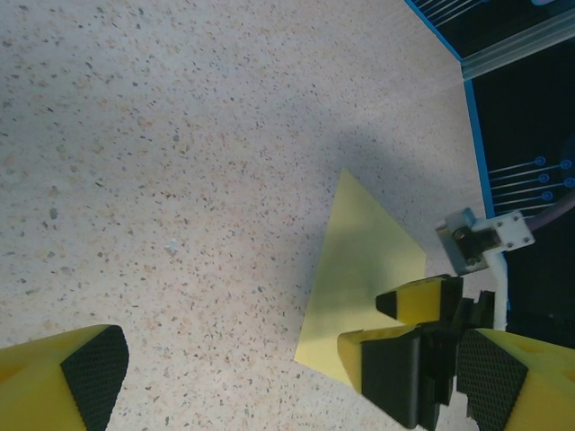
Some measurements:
Prompt: I'd like to know how much farther the spot at column 552, row 233 is than the spot at column 118, row 347 from where the camera is. In millimetres, please. Digits only.
Response: 590

Prompt: Looking at this photo, what's the depth of the sheet @ column 359, row 251 (millimetres)? Digits only.
Response: 349

Prompt: Quick one: depth of the spot at column 108, row 335 (millimetres)? Digits only.
Response: 84

Prompt: I'd like to know the distance between the sheet @ column 359, row 251 and the spot at column 118, row 347. In millimetres, please. Digits only.
Response: 285

Prompt: Is the separation between the spot at column 399, row 259 and the camera under 300 mm?
Response: no

Prompt: Which sits further from the lens, the spot at column 437, row 288 or the spot at column 31, row 220?
Response: spot at column 437, row 288

Prompt: how far between the spot at column 108, row 335 and the spot at column 259, row 362
In millimetres, please. Digits only.
Response: 174

